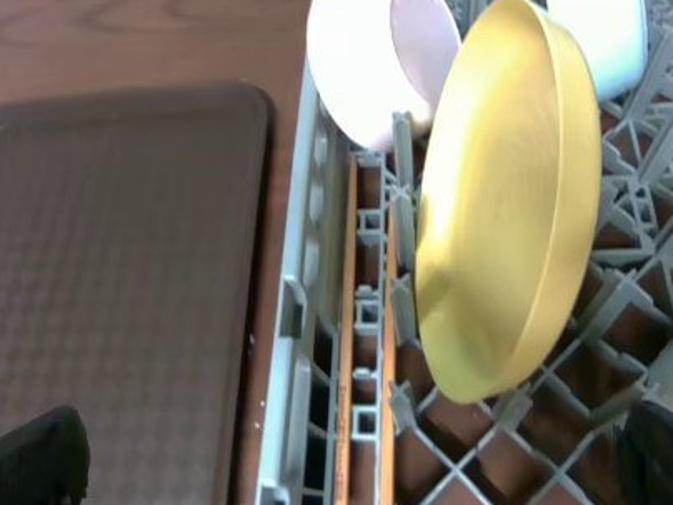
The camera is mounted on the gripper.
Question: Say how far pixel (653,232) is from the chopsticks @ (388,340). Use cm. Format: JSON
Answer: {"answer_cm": 18.4}

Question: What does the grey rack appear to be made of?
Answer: The grey rack appears to be made of plastic.

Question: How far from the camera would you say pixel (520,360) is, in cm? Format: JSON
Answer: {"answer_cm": 19.5}

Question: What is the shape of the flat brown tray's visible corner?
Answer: The visible corner of the tray is rounded.

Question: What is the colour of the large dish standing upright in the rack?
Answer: Pale yellow

